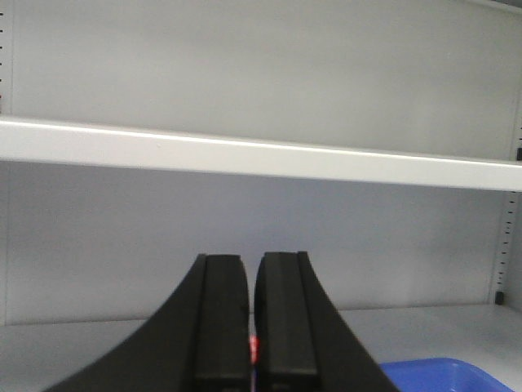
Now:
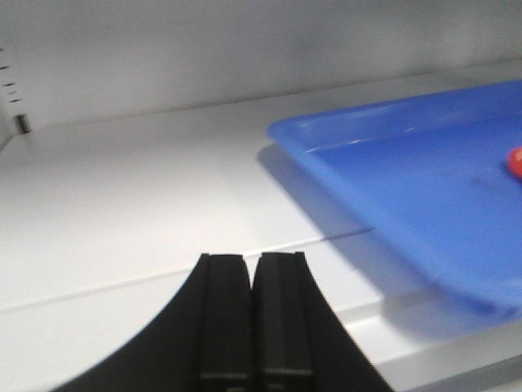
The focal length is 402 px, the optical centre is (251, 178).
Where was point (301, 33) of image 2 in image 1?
[255, 267]
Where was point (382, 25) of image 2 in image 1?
[325, 268]
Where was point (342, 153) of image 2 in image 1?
out of view
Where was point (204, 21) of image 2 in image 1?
[173, 250]
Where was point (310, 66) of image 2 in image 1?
hidden
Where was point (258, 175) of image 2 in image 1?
out of view
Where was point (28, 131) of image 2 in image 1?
out of view
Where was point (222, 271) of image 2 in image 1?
on the gripper
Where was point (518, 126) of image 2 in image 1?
out of view
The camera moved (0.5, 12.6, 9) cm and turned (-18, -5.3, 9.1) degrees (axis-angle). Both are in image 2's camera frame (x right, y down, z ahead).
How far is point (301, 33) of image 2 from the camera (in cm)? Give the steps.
In image 1: (255, 267)
Lens distortion: small
Corrected for the turn = (255, 267) rotated by (18, 5.3, -9.1) degrees = (296, 135)
Shift in y = 135 − 33 = 102 px
Pixels from centre = 135 − 178 = -43 px
Depth = (focal length × move down − pixels from centre × move ahead) ÷ shift = (402 × 12.6 − (-43) × 9) ÷ 102 = (5065.2 − (-387)) ÷ 102 = 5452.2 ÷ 102 = 53.5 cm
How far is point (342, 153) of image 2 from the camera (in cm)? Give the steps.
In image 1: out of view, so can't triangulate
Estimated depth ≈ 34.1 cm
